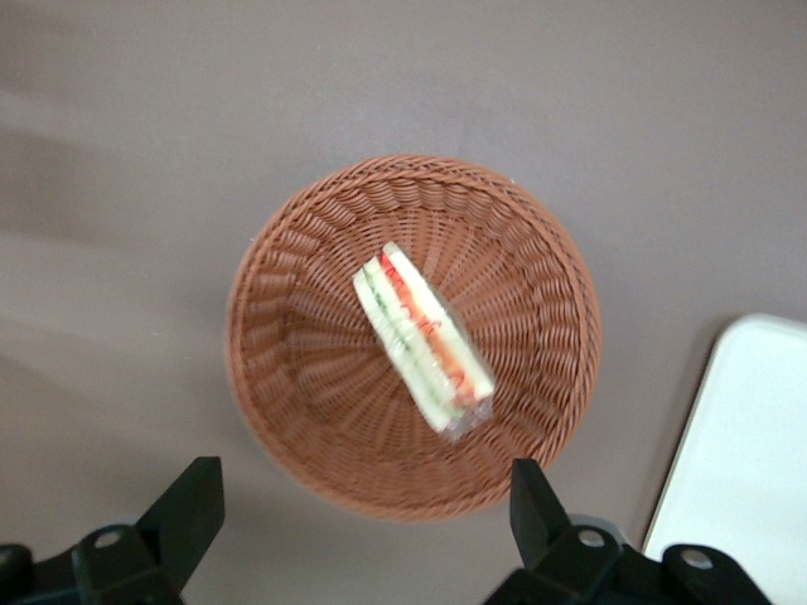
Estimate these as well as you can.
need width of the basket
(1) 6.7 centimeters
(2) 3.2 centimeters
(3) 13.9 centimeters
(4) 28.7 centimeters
(4)

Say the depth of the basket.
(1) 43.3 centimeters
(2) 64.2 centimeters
(1)

